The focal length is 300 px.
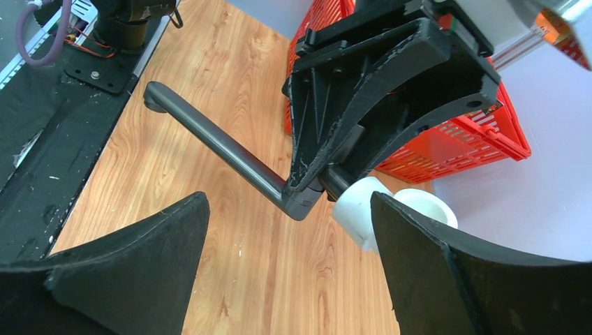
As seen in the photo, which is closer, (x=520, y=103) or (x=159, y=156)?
(x=159, y=156)

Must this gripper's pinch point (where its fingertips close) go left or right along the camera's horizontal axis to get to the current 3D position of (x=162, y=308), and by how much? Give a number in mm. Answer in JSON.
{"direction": "left", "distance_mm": 37}

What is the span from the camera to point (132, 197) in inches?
14.99

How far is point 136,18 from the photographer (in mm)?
375

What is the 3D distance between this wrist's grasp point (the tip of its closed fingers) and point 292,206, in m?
0.06

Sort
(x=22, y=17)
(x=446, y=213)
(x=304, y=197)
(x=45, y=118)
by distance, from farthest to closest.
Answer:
(x=22, y=17) > (x=45, y=118) > (x=304, y=197) > (x=446, y=213)

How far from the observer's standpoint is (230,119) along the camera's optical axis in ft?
1.70

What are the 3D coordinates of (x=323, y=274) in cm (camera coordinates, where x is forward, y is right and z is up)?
(48.6, 5.0, -17.7)

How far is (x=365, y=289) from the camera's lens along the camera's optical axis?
1.702 feet

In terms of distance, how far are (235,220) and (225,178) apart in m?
0.07

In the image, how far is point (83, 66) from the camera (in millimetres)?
407

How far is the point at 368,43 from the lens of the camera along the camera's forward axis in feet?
0.48

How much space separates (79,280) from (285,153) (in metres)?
0.49

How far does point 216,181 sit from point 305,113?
29.0 centimetres

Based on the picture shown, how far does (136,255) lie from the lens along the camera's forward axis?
0.270 feet

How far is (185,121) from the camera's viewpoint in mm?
256

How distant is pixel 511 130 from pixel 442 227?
62.7 cm

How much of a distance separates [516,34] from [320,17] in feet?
1.44

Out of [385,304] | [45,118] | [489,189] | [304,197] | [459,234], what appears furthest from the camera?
[489,189]

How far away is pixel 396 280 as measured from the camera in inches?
4.73

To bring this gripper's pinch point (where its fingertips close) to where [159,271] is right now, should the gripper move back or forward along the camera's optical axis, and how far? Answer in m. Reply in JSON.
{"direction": "back", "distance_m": 0.053}

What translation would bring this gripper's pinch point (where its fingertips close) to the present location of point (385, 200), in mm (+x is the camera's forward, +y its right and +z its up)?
(-14, 48, 2)

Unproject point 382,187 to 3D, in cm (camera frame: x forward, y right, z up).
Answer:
(17.9, 5.3, -1.3)

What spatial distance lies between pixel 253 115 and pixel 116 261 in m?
0.49

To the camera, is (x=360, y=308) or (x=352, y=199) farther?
(x=360, y=308)

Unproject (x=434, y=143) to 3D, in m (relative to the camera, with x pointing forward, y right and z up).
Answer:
(0.553, 0.262, 0.041)

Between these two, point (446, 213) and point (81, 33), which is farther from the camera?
point (81, 33)
